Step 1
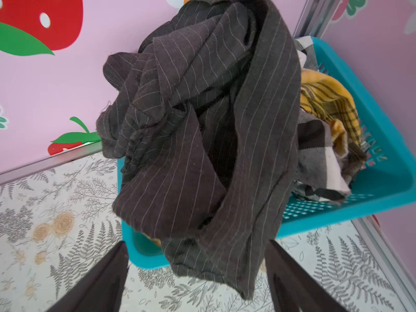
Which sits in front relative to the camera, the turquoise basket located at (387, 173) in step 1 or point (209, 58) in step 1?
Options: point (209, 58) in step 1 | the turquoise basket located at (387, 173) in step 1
point (209, 58) in step 1
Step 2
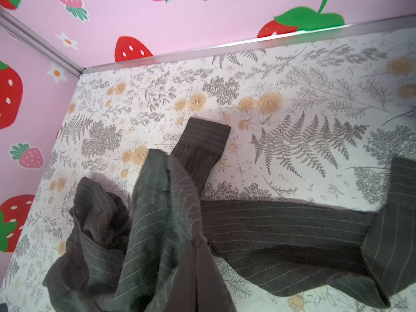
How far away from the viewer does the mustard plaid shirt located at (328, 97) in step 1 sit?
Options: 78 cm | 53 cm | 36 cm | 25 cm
25 cm
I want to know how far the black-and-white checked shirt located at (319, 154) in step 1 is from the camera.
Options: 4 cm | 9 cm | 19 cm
19 cm
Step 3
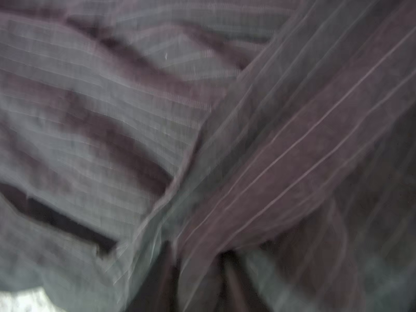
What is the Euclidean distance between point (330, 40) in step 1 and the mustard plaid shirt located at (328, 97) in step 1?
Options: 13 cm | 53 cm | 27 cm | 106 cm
13 cm
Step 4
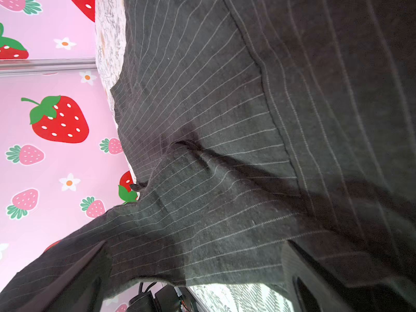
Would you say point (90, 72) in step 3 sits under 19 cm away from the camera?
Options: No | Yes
Yes
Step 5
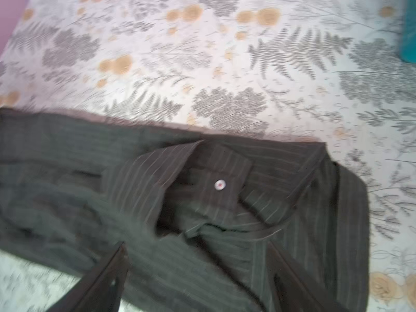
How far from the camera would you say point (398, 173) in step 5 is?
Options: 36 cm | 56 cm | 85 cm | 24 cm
24 cm
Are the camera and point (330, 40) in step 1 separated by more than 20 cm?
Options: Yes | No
Yes
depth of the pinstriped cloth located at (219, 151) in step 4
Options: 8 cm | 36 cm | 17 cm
17 cm
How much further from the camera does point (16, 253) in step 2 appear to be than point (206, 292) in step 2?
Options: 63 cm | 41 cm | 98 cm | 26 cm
41 cm
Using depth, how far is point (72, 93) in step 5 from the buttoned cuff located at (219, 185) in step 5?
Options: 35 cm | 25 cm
35 cm
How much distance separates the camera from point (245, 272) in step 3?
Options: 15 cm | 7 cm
7 cm
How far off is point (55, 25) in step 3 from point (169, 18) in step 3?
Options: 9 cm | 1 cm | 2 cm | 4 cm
9 cm
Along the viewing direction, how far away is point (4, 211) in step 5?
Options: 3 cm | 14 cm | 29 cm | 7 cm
29 cm
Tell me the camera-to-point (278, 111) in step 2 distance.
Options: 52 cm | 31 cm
31 cm
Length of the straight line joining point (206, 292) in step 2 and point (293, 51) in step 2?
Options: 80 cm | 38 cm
38 cm
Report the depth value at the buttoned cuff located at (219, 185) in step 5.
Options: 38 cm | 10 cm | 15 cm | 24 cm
24 cm
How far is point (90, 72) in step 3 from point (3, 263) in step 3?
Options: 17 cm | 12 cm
17 cm
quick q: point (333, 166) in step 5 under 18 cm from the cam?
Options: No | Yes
No
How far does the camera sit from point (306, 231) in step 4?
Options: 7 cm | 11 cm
11 cm
